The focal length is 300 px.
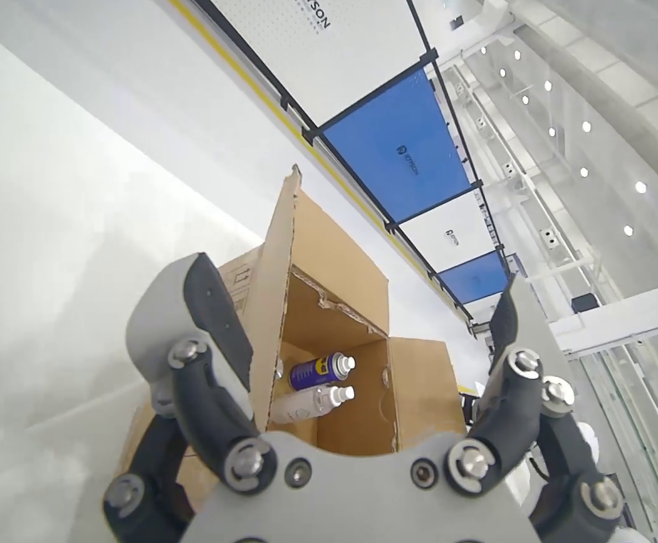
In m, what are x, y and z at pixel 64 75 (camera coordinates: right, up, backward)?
(-0.907, 0.666, -1.024)

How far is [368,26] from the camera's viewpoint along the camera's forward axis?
185.3cm

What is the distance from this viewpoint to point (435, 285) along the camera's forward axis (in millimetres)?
4589

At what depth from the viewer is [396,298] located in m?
3.038

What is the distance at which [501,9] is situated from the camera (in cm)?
858.1

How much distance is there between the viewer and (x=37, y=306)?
302mm

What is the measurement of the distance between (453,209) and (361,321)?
10.634ft

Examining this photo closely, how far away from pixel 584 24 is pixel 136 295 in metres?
12.231

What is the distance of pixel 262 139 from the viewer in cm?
195.4

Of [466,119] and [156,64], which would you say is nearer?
[156,64]

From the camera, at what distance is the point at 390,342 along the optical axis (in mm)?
546

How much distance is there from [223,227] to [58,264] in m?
0.244

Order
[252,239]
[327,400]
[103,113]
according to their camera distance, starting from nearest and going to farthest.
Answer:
[327,400]
[252,239]
[103,113]

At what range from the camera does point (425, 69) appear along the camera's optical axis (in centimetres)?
208.2

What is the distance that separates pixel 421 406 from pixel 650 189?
10.470m

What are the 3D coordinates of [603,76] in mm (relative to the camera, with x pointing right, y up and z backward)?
(7825, 5642, -7151)

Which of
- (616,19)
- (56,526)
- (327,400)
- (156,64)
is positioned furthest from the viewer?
(616,19)

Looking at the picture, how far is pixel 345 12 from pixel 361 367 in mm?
2207

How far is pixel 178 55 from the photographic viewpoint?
153.9 centimetres

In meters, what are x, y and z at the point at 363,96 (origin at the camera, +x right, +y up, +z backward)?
(0.260, 1.357, -2.249)

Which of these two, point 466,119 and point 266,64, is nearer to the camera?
point 266,64

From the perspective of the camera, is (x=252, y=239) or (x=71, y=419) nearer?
(x=71, y=419)

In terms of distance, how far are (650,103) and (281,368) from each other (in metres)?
11.354
